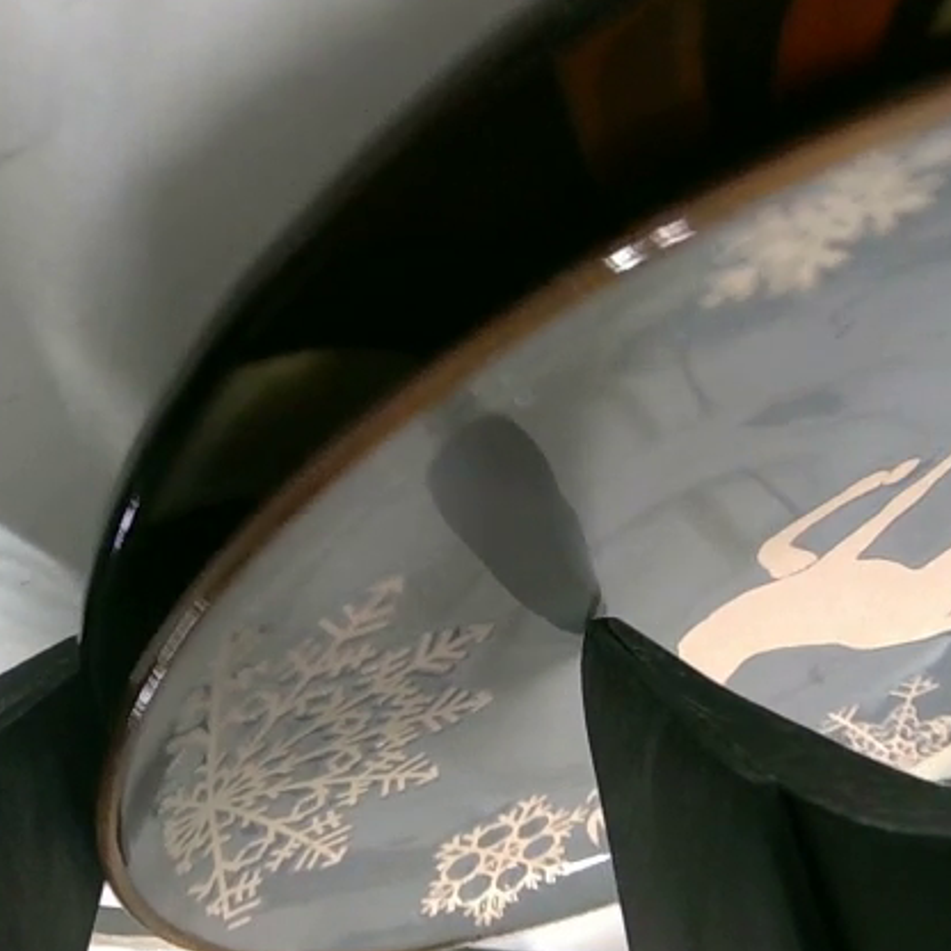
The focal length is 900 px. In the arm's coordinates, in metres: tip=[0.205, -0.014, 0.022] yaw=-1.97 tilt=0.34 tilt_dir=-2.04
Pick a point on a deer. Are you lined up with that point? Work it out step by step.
Deer: pixel (853, 600)
Where the gripper would land: (362, 629)
Offset right in the image ≈ 0.092 m
Offset up in the image ≈ -0.013 m, after correcting for the viewing angle (in raw pixels, the point is above the landing spot)
Image right, in the arm's axes = (cos(yaw), sin(yaw)) = (cos(-1.97), sin(-1.97)) = (-0.389, -0.921)
Image up, in the arm's axes = (-sin(yaw), cos(yaw)) = (0.921, -0.389)
Move = offset right × image right + offset up × image up = 0.092 × (-0.389, -0.921) + (-0.013) × (0.921, -0.389) = (-0.048, -0.080) m
New position = tip + move = (0.205, -0.014) + (-0.048, -0.080) = (0.157, -0.094) m
Distance to move = √((-0.048)² + (-0.080)²) = 0.093 m
Lined up (within 0.02 m)? 0.093 ≥ 0.02, so no
